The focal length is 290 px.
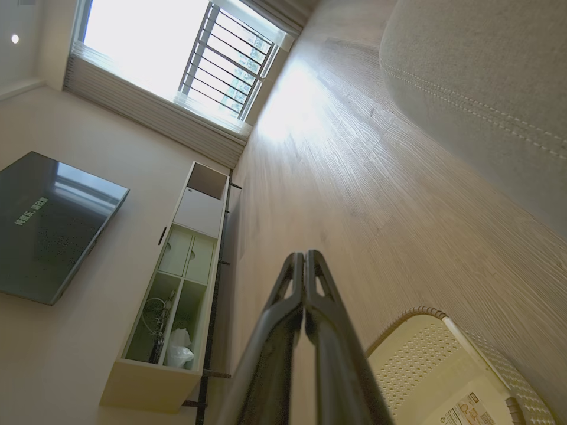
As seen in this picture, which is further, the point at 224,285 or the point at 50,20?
the point at 50,20

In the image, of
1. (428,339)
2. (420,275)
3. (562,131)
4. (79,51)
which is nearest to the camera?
(562,131)

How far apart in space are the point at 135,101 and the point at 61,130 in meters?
0.813

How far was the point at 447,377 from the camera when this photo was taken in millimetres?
456

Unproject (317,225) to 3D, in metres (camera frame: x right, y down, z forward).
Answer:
(0.133, 0.053, 1.132)

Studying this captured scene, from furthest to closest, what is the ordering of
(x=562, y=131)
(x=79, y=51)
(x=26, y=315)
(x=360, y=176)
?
(x=79, y=51) > (x=26, y=315) > (x=360, y=176) > (x=562, y=131)

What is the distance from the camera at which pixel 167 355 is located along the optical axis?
1364 mm

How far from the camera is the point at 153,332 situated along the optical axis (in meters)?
1.460

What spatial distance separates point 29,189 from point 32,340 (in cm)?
100.4

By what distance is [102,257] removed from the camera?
1874 mm

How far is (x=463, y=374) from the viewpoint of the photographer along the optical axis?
44.4 centimetres

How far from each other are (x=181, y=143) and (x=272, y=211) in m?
2.228

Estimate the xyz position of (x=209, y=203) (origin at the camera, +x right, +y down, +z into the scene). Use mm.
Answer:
(-544, -62, 2208)

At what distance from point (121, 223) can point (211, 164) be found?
149.9 centimetres

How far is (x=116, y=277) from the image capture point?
1815mm

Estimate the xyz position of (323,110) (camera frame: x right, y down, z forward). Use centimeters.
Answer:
(21.4, -53.9, 153.2)

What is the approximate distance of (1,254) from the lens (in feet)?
4.975

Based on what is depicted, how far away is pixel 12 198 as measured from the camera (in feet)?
5.867

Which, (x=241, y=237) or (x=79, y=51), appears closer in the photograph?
(x=241, y=237)

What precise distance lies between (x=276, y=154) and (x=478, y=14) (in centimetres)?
192.0

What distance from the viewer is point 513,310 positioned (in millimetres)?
427

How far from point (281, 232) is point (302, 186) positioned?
0.820 feet
